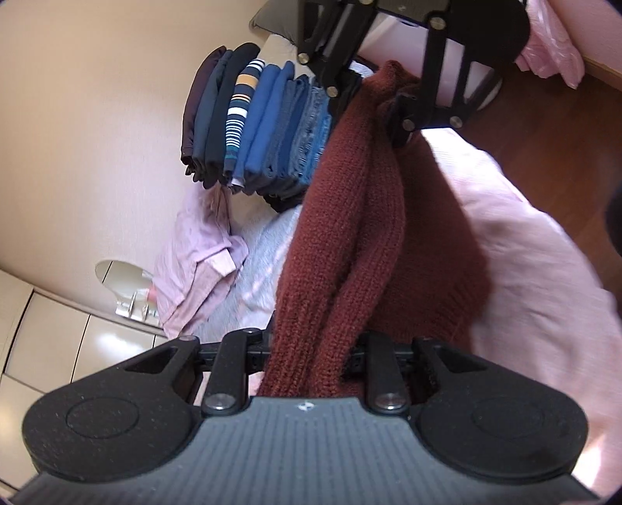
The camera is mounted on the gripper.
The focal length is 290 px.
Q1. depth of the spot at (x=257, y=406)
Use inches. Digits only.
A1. 2.4

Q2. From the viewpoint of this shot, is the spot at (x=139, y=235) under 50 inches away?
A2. no

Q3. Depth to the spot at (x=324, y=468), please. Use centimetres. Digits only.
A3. 4.3

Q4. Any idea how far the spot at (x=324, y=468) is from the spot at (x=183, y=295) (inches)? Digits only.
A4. 44.6

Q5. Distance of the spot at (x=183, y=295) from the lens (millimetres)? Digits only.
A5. 1059

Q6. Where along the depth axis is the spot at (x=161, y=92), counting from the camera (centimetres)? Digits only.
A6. 110.6

